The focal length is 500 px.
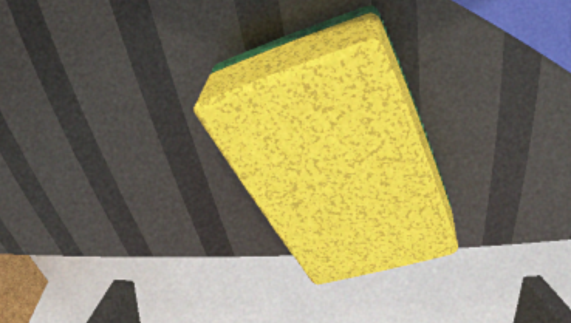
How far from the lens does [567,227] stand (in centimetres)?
20.7

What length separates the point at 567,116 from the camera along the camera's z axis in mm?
171

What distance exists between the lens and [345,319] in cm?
163.9

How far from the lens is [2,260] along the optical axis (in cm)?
149.2

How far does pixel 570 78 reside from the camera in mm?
160

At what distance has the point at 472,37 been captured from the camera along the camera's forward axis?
0.157m

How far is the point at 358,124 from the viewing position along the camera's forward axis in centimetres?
15.1

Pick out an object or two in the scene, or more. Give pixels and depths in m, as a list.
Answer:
- sponge [333,147]: 0.157 m

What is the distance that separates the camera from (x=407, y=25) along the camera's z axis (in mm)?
158
